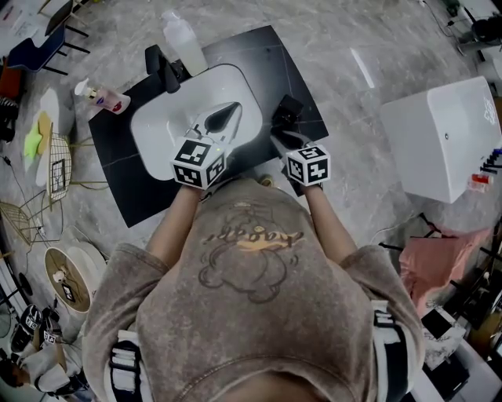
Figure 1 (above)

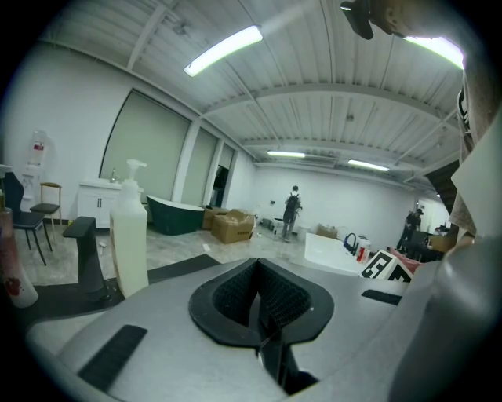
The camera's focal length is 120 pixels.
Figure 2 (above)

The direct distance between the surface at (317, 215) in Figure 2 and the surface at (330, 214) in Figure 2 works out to 0.45 metres.
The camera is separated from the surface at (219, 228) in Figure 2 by 2.44 metres.
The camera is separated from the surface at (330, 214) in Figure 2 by 3.78 metres.
